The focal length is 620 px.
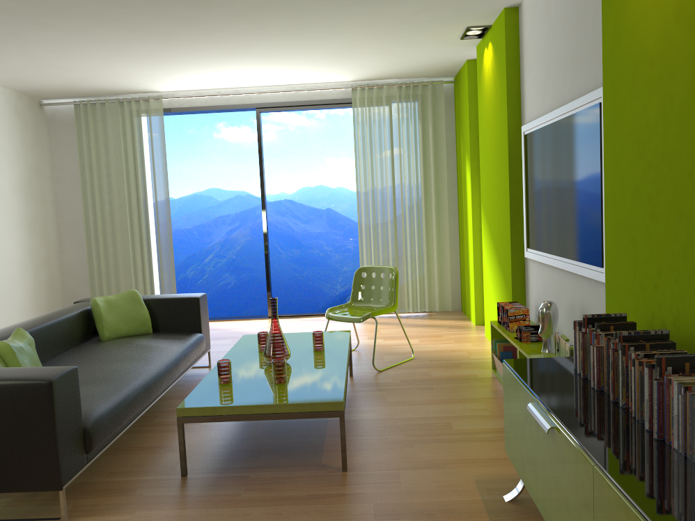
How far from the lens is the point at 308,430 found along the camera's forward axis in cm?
356

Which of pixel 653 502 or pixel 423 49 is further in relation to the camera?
pixel 423 49

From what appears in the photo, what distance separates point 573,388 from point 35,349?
2.96 meters

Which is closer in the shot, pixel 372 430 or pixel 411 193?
pixel 372 430

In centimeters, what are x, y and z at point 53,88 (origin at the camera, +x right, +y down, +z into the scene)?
(-305, -179, 641)

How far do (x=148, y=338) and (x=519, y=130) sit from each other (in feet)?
10.2

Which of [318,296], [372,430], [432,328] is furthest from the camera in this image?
[318,296]

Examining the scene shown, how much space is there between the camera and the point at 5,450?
2565 millimetres

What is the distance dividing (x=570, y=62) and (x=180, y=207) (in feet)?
34.4

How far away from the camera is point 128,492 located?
2.87 metres

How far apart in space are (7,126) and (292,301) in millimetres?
7853

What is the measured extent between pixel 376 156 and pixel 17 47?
3.61 meters

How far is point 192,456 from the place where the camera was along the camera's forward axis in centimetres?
326

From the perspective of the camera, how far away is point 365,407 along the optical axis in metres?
3.90

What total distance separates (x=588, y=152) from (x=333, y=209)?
1027cm

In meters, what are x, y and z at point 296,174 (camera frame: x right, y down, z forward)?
(-1.10, -1.84, 13.21)

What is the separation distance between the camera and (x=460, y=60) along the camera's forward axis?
6040mm

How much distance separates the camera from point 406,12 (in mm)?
4426

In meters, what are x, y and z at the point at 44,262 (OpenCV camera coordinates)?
(-3.37, 0.02, 6.87)

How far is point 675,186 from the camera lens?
2137 mm

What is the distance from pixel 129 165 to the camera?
6.95m

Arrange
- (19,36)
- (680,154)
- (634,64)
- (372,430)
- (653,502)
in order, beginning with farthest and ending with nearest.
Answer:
(19,36) > (372,430) > (634,64) > (680,154) > (653,502)

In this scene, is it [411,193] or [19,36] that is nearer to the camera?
[19,36]
